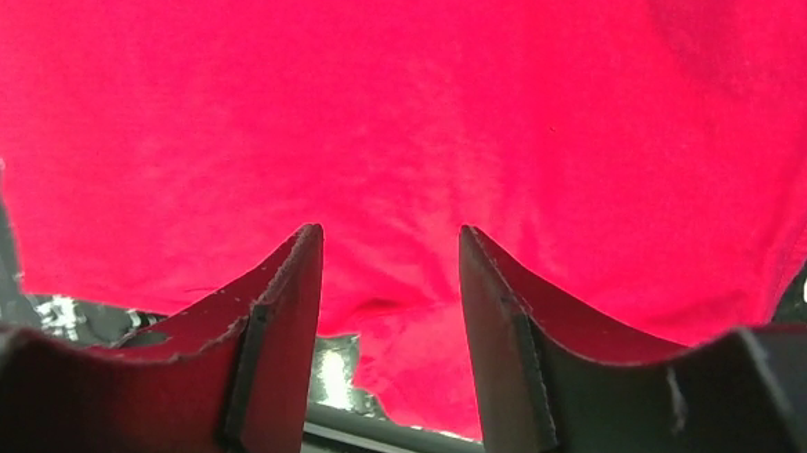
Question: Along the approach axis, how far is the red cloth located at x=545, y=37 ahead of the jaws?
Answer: ~14.1 cm.

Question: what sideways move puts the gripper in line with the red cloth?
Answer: Right by 7.7 cm.

